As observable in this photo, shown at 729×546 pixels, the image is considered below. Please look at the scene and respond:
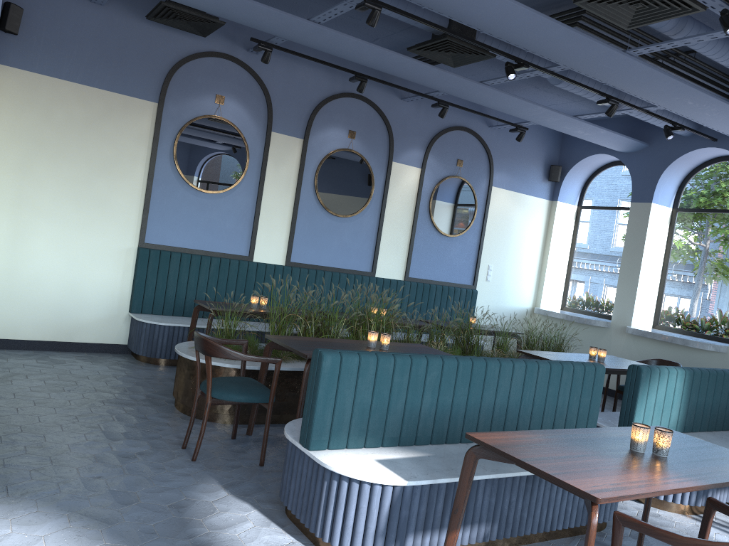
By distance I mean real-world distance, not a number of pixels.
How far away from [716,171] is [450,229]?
11.6 ft

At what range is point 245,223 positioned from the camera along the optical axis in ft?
23.9

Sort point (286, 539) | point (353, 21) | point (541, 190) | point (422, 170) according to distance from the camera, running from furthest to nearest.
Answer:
1. point (541, 190)
2. point (422, 170)
3. point (353, 21)
4. point (286, 539)

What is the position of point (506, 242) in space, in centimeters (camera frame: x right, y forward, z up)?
(213, 948, 45)

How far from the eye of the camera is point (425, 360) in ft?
11.3

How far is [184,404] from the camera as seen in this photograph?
4891 millimetres

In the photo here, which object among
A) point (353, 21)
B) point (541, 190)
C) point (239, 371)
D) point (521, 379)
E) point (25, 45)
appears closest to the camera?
point (521, 379)

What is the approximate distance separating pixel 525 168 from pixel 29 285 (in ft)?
22.4

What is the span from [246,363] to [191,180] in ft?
9.27

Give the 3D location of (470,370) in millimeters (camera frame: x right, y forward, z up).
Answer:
(606, 3620, -561)

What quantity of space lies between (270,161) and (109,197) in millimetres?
1835

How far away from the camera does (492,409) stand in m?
3.75

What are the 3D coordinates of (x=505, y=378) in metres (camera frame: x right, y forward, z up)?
(0.84, 3.77, -0.63)

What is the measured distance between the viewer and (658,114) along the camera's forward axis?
7.57m

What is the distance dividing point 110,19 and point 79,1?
31 centimetres

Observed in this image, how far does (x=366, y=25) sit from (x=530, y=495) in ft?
17.4

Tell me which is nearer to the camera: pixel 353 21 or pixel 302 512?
pixel 302 512

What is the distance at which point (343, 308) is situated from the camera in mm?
8022

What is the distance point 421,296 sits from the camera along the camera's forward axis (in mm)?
8654

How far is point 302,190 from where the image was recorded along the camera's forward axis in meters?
7.63

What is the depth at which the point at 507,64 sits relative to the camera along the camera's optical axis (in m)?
5.93

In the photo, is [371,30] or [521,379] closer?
[521,379]

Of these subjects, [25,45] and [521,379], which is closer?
[521,379]
